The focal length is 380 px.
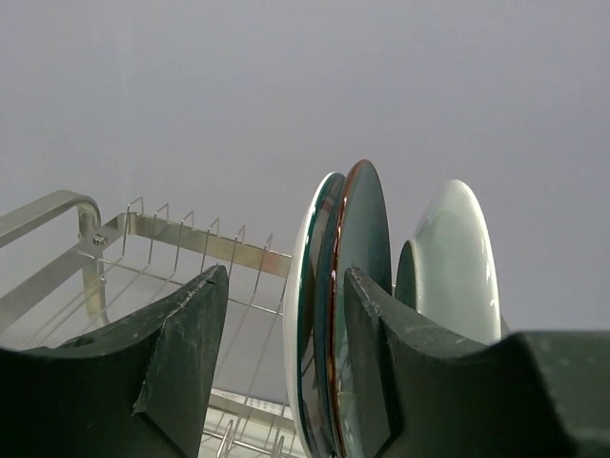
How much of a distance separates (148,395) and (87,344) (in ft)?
0.05

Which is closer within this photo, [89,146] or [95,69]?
[95,69]

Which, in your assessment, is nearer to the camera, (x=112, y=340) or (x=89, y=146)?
(x=112, y=340)

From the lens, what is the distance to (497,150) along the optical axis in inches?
16.78

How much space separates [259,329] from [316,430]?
0.42 metres

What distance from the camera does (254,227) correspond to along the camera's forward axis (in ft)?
1.65

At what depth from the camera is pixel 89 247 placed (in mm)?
368

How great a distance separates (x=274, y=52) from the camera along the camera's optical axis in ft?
1.34

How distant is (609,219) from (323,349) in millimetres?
463

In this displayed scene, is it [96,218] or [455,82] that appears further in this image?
[455,82]

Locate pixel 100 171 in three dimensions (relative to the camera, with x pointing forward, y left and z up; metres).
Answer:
(0.491, 0.260, 0.081)

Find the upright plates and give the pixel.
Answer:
(366, 234)

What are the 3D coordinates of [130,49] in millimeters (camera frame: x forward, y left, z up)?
(421, 191, 208)

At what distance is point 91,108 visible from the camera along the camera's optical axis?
17.93 inches

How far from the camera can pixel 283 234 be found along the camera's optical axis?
0.50 m

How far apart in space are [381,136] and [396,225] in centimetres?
11.5

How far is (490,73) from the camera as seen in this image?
0.39m

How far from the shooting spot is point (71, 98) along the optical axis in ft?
1.48
